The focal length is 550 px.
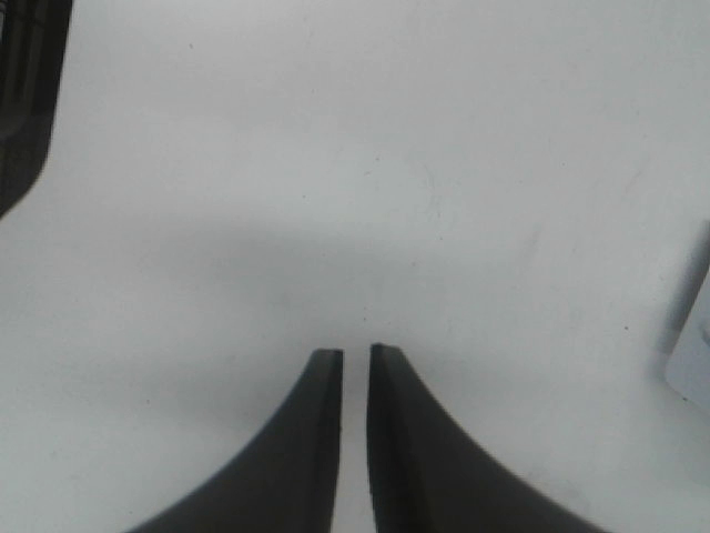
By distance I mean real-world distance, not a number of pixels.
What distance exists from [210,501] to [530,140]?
0.768ft

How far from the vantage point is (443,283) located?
0.274m

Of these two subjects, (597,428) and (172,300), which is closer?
(172,300)

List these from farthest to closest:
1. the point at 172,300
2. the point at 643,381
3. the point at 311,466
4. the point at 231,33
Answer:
the point at 643,381 > the point at 172,300 > the point at 231,33 > the point at 311,466

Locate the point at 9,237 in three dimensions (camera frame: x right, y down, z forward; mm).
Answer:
(-143, -3, 231)

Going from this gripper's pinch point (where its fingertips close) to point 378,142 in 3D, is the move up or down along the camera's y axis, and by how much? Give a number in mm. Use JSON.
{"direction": "up", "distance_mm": 77}

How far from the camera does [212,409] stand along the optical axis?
0.269 meters

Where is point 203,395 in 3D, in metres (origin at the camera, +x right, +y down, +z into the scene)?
(-0.073, 0.072, 0.266)

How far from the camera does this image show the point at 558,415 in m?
0.310

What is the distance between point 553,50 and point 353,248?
12.7cm

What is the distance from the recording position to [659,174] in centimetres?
28.0

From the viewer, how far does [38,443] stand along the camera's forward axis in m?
0.256

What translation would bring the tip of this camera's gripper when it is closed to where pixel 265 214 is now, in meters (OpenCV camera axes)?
(-0.040, -0.045, 0.128)

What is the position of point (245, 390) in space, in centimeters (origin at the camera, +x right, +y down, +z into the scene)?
(-5.3, 7.0, 26.9)

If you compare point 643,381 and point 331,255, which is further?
point 643,381

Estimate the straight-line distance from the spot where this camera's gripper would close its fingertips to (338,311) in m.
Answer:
0.147

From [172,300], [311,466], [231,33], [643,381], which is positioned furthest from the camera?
[643,381]

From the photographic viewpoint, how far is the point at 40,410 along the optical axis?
0.827ft

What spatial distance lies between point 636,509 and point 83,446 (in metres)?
0.315

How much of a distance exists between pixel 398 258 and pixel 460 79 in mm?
86

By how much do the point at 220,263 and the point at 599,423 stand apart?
0.230m

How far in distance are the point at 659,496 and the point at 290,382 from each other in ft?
0.801

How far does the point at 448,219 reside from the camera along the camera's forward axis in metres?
0.265

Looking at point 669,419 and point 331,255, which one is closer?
point 331,255

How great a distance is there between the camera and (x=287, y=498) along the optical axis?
6.6cm

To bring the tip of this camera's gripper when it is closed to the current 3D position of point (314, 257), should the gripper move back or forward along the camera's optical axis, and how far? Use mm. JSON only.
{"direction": "forward", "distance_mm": 137}

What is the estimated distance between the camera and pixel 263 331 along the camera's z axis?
263mm
